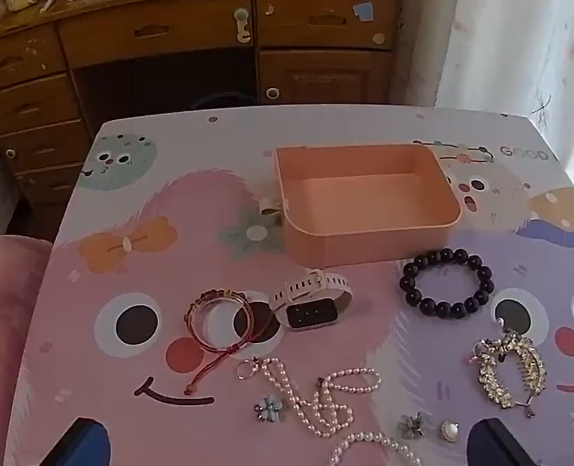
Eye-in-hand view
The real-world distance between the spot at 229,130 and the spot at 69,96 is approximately 29.6 inches.
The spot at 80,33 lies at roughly 35.8 inches from the camera.
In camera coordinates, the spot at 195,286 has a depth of 15.8 inches.
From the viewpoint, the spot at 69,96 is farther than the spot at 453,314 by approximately 26.7 inches.
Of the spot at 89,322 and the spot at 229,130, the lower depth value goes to the spot at 89,322.
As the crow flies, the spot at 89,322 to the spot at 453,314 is 13.5 inches.
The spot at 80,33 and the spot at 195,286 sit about 34.3 inches from each other.
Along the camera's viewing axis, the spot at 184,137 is 22.1 inches out.
